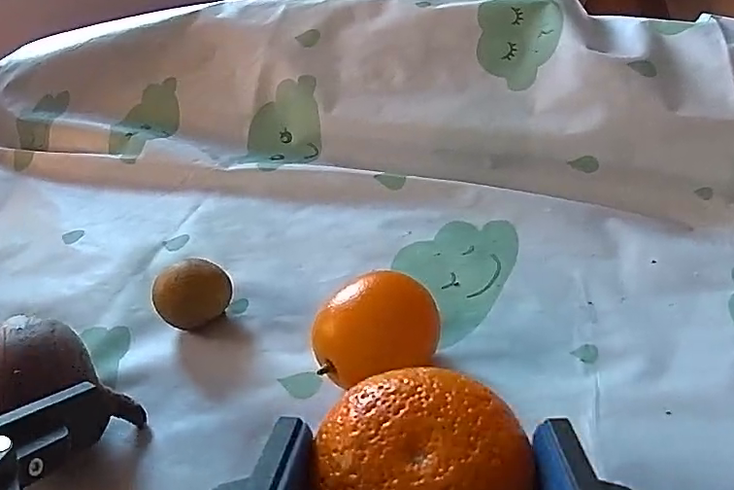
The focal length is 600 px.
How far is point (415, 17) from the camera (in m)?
0.282
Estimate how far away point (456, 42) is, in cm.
27.4
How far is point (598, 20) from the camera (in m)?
0.270
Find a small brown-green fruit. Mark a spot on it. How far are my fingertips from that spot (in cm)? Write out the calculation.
Where the fingertips would meet: pixel (423, 443), depth ≈ 12.9 cm
Small brown-green fruit: pixel (190, 292), depth ≈ 19.9 cm
Forward = object depth - fingertip depth = 19.9 - 12.9 = 7.0 cm
Right of the fingertips ≈ -8.1 cm
Down from the fingertips ≈ -3.2 cm
Total distance = √(forward² + right² + down²) = √(7.0² + (-8.1)² + (-3.2)²) = 11.2 cm
